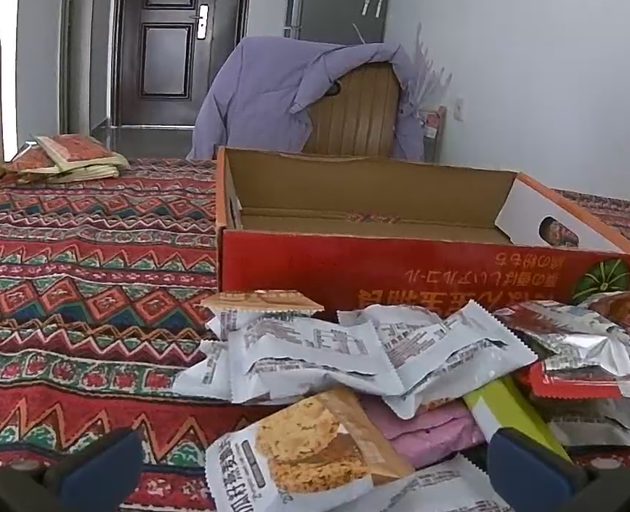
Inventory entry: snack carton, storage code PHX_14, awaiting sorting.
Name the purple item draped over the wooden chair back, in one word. Jacket
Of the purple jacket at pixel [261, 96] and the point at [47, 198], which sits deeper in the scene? the purple jacket at pixel [261, 96]
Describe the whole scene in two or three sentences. An open red cardboard box sits on a colourful patterned cloth, with a pile of wrapped snack packets in front of it. Behind it, a purple garment hangs over a wooden chair back, and a few more packages lie to the left. A dark door and pale walls are visible in the background.
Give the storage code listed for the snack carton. The storage code listed for the snack carton is PHX_14.
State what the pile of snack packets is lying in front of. The snack packets are lying in front of an open red cardboard box.
